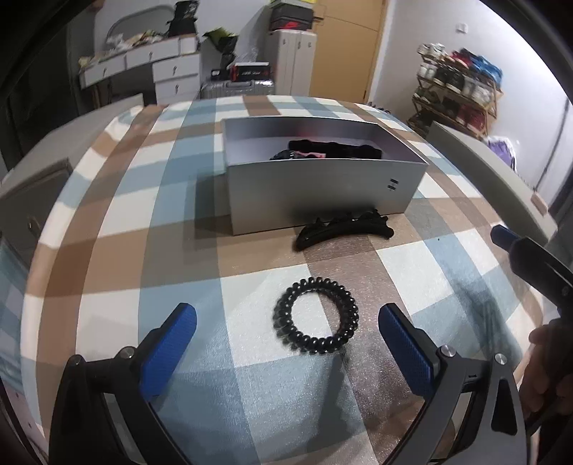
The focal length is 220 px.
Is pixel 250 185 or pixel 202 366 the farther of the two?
pixel 250 185

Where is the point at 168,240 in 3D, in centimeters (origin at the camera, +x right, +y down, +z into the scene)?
(-9.9, -0.3, 16.5)

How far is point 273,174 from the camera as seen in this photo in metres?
0.14

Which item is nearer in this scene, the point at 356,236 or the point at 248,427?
the point at 248,427

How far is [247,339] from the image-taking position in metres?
0.12

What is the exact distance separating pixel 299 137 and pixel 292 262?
0.14 metres

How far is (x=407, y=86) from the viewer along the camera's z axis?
1477 millimetres

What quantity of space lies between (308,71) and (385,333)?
1.79 meters

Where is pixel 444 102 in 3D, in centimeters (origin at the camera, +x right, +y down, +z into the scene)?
(113.6, -102.7, 102.4)

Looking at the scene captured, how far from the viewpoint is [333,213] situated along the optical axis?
186 millimetres

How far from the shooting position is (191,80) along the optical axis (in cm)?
113.1

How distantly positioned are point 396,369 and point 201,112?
1.663 ft

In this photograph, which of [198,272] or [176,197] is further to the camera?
[176,197]

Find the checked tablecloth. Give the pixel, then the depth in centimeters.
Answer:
[107,250], 15.0 centimeters

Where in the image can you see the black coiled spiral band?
[316, 321]

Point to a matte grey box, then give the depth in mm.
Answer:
(322, 190), 163 mm

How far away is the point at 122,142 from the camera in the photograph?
287 mm

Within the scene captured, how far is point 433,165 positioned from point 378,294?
32.7 centimetres

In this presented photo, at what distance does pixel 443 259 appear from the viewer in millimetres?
182

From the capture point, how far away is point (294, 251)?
0.560 feet
